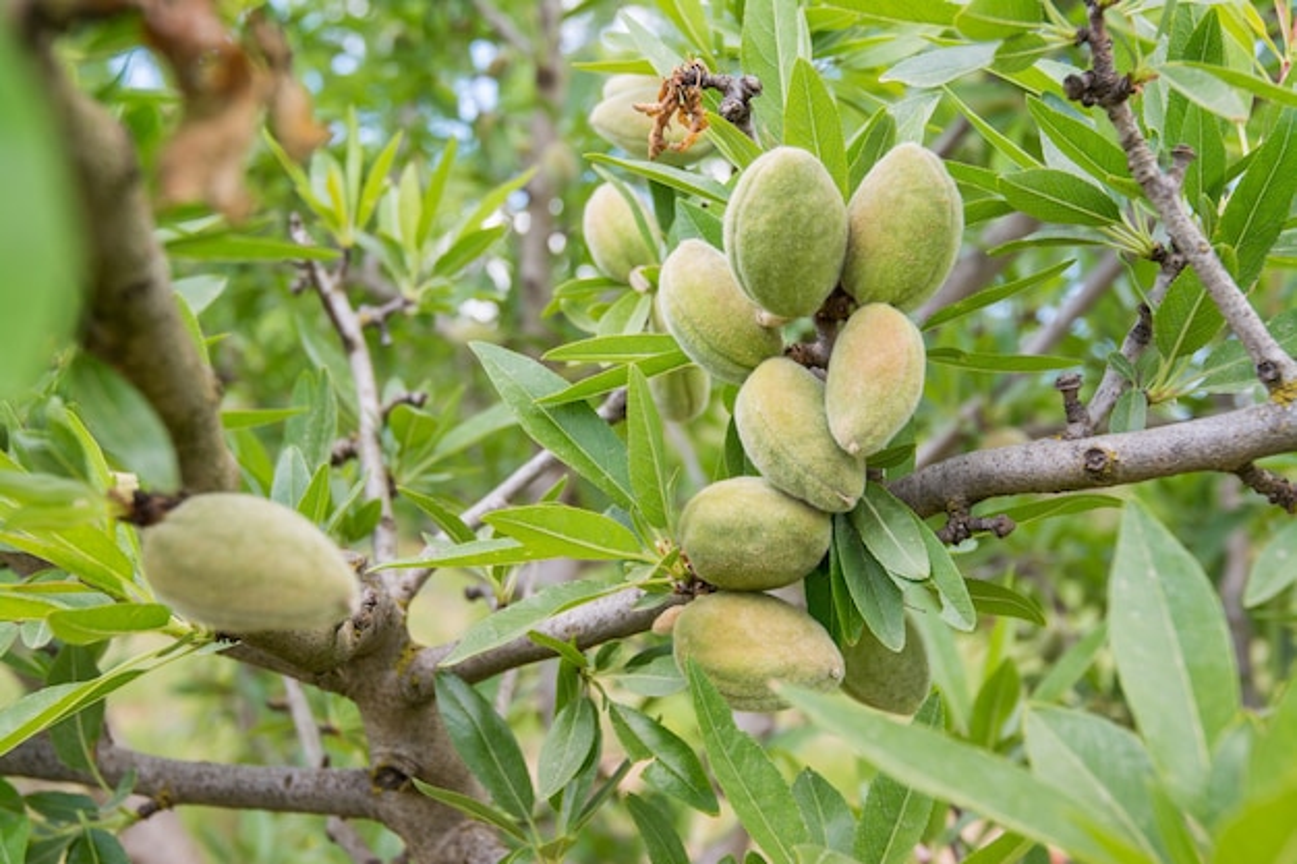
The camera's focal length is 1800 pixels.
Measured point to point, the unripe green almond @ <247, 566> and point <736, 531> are 0.134 meters apart.
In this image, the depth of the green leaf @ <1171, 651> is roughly 0.316 meters.
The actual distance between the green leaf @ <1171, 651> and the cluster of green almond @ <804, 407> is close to 0.118 meters.
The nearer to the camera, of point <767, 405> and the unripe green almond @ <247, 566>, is the unripe green almond @ <247, 566>.
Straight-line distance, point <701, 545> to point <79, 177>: 0.194 meters.
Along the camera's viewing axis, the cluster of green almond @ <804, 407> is 0.409 meters out.
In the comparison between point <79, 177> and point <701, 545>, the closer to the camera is point <79, 177>.
